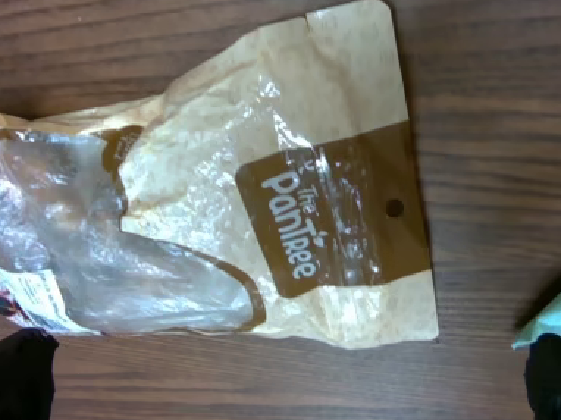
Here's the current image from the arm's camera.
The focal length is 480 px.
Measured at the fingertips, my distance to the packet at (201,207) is 9.3 centimetres.
